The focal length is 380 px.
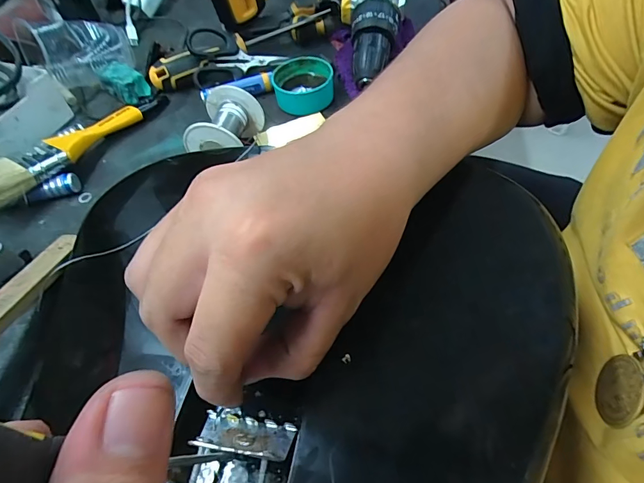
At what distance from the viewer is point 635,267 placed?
23.5cm

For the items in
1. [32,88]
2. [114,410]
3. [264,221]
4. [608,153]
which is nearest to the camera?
[114,410]

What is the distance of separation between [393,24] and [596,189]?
24.0cm

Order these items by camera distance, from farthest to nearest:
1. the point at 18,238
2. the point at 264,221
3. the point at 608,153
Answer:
the point at 18,238
the point at 608,153
the point at 264,221

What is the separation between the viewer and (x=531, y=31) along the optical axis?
287mm

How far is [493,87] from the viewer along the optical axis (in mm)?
258

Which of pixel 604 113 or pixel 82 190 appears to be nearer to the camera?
pixel 604 113

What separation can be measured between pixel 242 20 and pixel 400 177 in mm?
364

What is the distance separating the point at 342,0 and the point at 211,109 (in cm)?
17.9

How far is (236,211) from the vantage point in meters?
0.134

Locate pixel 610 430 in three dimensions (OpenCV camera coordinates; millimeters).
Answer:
(175, 115, 233)

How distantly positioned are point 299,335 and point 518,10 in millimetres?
294

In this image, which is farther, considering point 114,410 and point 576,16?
point 576,16

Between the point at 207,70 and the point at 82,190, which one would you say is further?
the point at 207,70

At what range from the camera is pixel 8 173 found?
0.312 metres

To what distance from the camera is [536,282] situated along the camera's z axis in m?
0.339

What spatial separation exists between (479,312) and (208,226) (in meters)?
0.295

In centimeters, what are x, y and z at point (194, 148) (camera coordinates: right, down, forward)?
(-10.7, -7.8, 32.4)

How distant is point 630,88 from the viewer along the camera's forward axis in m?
0.262

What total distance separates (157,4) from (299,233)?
0.577 m

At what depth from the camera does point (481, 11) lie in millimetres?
296

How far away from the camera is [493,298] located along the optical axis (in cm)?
35.3

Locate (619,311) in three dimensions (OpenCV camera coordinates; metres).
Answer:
(0.188, 0.044, 0.243)
